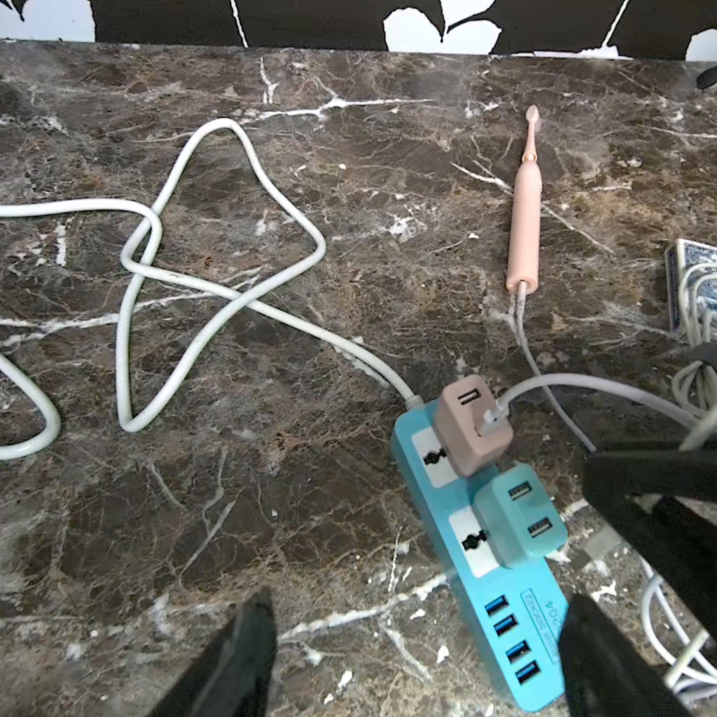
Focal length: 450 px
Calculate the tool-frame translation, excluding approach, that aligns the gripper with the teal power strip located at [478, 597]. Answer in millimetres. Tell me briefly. You'd move 37 mm to the right and 127 mm down.
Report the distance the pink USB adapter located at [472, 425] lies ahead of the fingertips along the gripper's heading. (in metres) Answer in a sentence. The along-axis distance from the fingertips to the pink USB adapter located at [472, 425] works out to 0.134 m.
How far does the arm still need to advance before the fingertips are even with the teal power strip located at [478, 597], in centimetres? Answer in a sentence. The approach depth from the fingertips to the teal power strip located at [478, 597] is about 9.9 cm.
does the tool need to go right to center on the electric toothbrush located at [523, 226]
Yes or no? yes
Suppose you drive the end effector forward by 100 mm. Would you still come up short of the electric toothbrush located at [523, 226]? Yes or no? yes
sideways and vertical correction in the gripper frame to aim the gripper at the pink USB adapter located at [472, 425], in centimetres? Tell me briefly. You'd move 3.3 cm to the right and 4.8 cm down.
